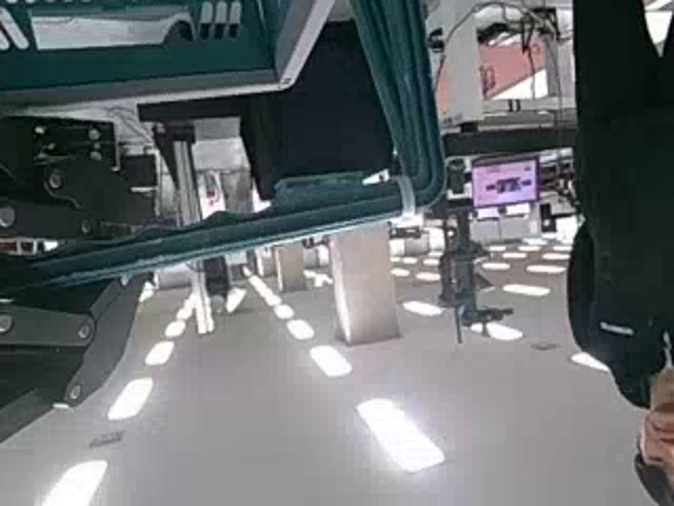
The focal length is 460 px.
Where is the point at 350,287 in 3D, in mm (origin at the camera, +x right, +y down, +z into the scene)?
(188, 470, 6173)

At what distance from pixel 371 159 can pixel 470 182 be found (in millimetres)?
628

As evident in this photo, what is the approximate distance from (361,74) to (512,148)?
0.828m

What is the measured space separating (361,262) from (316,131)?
4020mm

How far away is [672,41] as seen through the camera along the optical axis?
1.028 meters

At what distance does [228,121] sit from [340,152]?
92.0 cm

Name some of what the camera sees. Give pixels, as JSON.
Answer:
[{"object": "crate", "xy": [110, 43]}, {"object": "teal handle bar", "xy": [215, 239]}]

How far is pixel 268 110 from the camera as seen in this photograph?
7.211 ft

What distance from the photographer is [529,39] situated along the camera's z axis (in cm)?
211.5

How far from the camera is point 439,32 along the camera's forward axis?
2.017m

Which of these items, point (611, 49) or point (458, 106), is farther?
point (458, 106)

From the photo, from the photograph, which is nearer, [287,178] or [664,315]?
[664,315]

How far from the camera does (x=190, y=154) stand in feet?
8.982

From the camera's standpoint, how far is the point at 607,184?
1.104m

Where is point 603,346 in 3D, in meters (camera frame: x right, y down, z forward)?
(0.698, 0.246, 1.170)

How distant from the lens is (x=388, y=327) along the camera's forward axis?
623.1 cm

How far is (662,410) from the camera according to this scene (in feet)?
3.475
